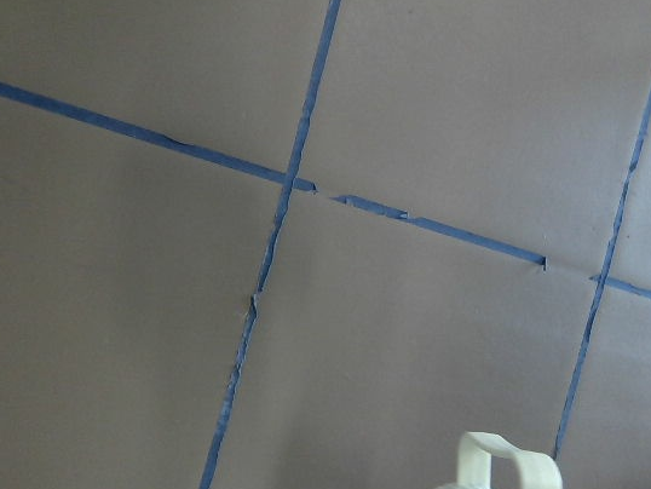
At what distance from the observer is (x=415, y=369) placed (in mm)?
565

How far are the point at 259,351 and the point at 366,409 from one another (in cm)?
12.6

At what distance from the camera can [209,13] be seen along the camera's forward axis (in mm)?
474

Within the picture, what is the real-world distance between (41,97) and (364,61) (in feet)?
0.895

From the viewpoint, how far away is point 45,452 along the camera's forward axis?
453 mm

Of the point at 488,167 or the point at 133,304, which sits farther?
the point at 488,167

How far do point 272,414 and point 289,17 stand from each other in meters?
0.356

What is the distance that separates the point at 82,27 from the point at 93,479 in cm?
36.1

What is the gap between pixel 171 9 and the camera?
46.3cm

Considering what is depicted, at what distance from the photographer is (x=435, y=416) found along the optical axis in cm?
57.7

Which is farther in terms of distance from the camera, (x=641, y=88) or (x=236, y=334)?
(x=641, y=88)

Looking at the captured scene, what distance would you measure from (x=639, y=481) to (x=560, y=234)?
0.343 metres

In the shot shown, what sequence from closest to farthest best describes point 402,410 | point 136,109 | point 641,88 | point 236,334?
point 136,109 → point 236,334 → point 402,410 → point 641,88

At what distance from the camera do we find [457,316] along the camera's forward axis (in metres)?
0.579

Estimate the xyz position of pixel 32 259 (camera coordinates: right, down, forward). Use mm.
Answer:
(-225, 12, 441)

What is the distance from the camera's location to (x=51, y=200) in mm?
443

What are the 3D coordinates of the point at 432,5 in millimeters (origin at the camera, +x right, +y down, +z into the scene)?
(104, -232, 545)

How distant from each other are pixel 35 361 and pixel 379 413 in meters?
0.308

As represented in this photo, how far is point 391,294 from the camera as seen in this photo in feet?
1.805

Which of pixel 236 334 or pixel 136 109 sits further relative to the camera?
pixel 236 334

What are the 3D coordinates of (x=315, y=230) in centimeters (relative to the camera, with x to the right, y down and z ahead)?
(-0.9, -1.3, 51.8)

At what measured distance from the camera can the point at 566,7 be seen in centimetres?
60.1

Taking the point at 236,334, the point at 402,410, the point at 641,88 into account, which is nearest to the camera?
the point at 236,334
